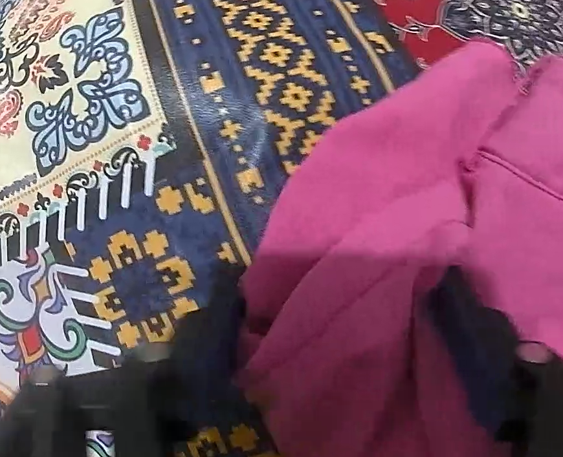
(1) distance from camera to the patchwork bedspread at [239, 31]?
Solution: 13 cm
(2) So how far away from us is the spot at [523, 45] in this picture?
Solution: 16 cm
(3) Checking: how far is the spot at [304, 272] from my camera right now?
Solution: 11 cm
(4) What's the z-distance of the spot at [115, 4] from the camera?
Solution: 13 cm
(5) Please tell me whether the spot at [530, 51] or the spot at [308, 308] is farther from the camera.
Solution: The spot at [530, 51]
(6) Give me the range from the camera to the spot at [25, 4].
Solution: 13 cm
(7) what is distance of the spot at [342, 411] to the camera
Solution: 10 cm
